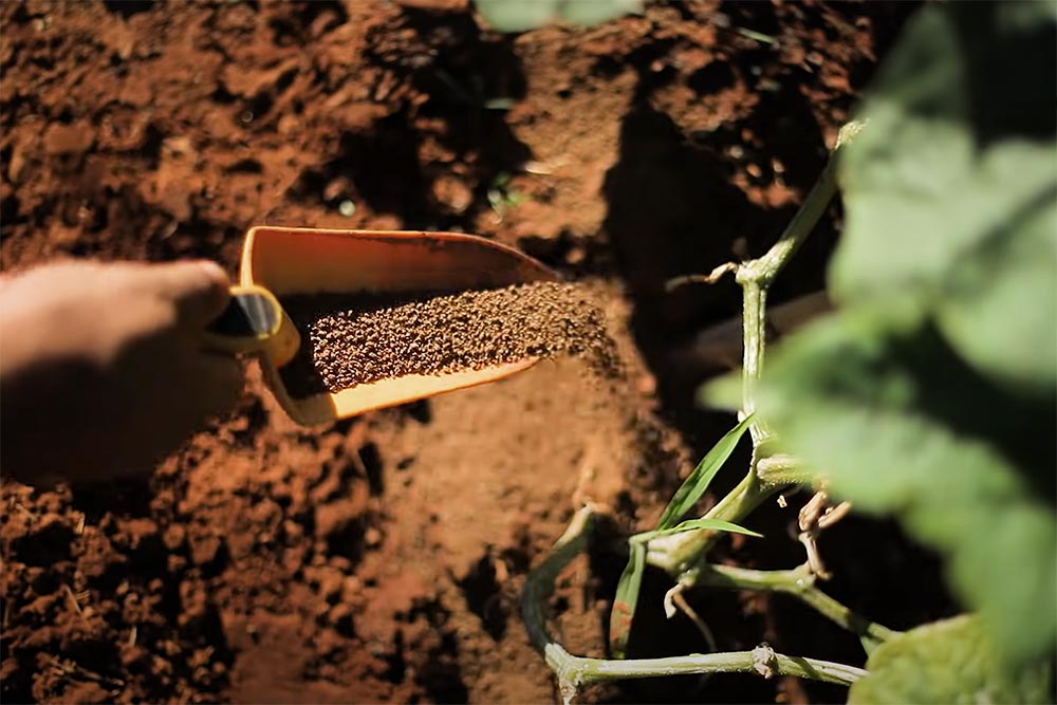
the garden trowel distance to camera (millimetres):
899
range to the narrow grass blade seen at [693, 527] (millimetres):
820
the spot at [591, 293] to the plant stem seen at [752, 373] depth separation (millimetres):
191
the spot at [331, 315] camera range (millimetres):
882
deeper object, the spot at [557, 124] vs the trowel handle:
spot at [557, 124]
